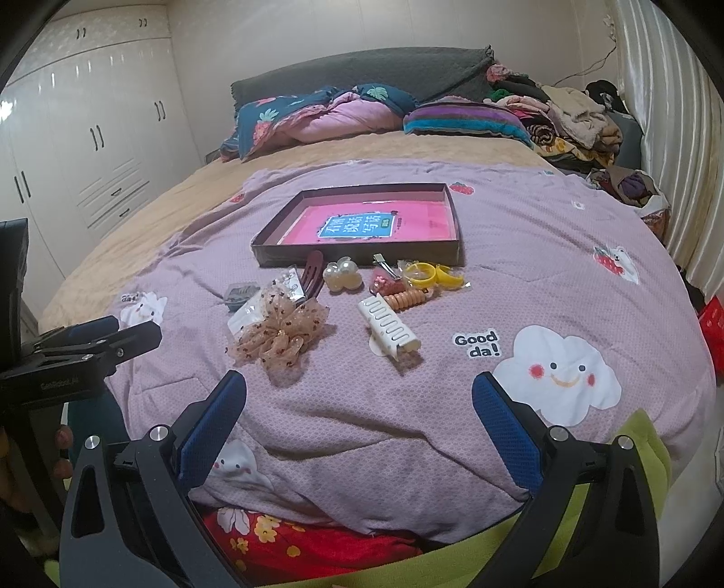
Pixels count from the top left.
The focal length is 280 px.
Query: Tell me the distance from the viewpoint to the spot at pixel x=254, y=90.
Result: Estimated at 177.1 centimetres.
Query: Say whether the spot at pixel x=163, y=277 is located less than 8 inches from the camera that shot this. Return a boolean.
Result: false
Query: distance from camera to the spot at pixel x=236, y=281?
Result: Around 39.5 centimetres.
